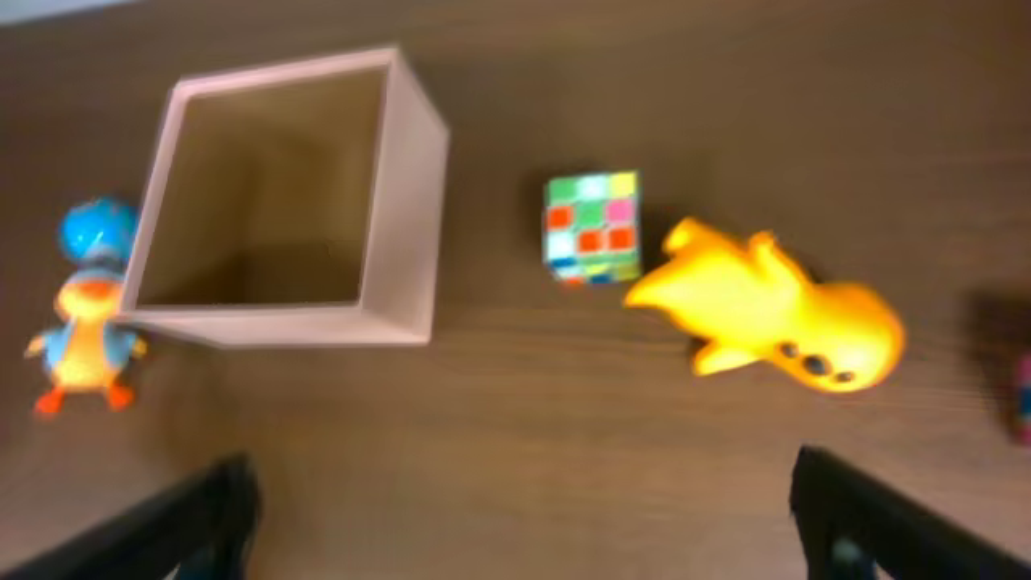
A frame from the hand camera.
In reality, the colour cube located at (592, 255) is 0.059 m wide.
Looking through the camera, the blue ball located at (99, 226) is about 0.456 m away.
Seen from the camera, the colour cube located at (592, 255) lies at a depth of 0.332 m.
